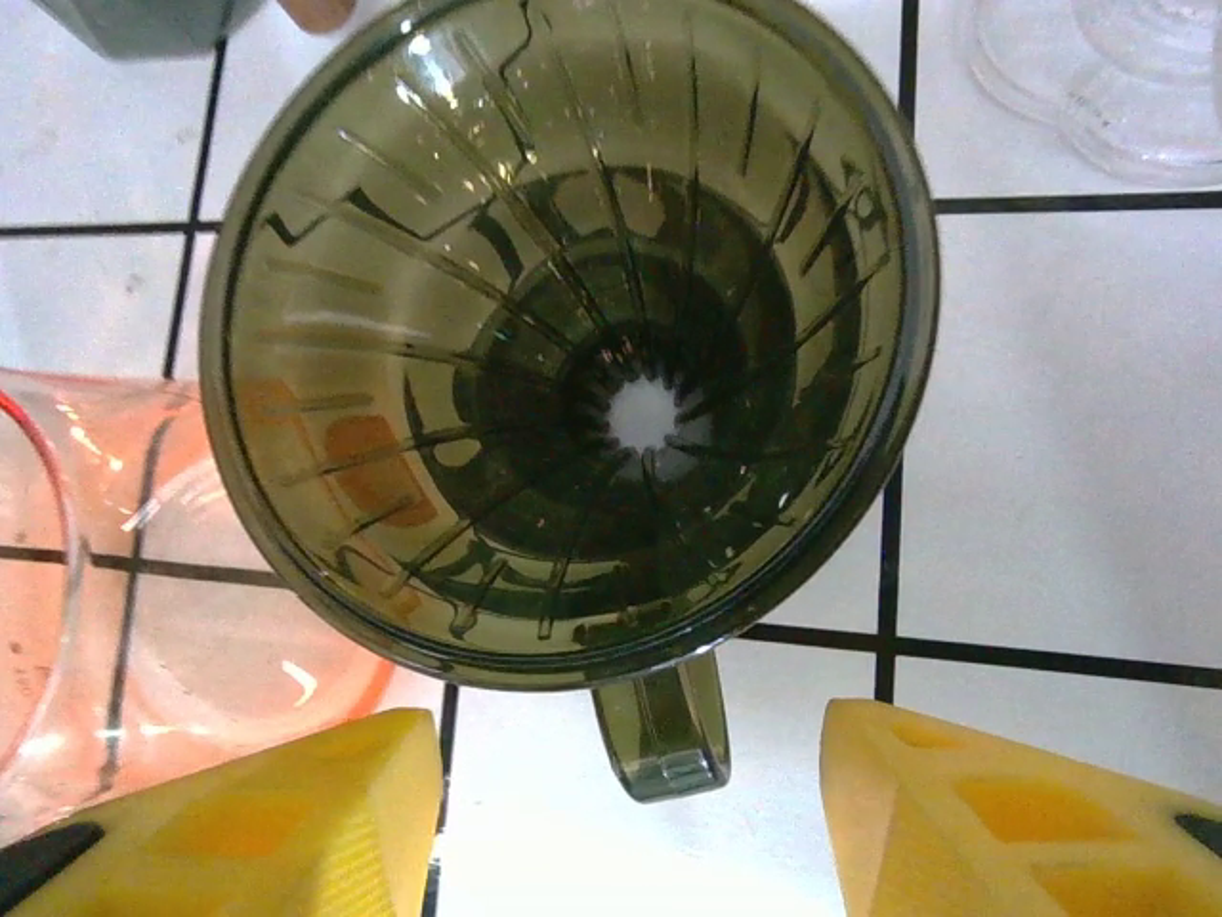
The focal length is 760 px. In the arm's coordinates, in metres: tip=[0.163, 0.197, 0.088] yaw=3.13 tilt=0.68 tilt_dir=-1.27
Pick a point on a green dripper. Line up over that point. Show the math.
Green dripper: at (573, 325)
Going straight down, the gripper lands at: (712, 679)
Gap right in the image ≈ -0.023 m
Gap up in the image ≈ 0.076 m
Image right, in the arm's axes = (cos(yaw), sin(yaw)) = (cos(3.13), sin(3.13)) = (-1.000, 0.012)
Image up, in the arm's axes = (-sin(yaw), cos(yaw)) = (-0.012, -1.000)
Move = gap right × image right + gap up × image up = -0.023 × (-1.000, 0.012) + 0.076 × (-0.012, -1.000) = (0.022, -0.076) m
Target = tip + move = (0.163, 0.197) + (0.022, -0.076) = (0.185, 0.121) m
Length of the move = √(0.022² + (-0.076)²) = 0.079 m
Lined up before the move (within 0.02 m)? 0.079 ≥ 0.02, so no
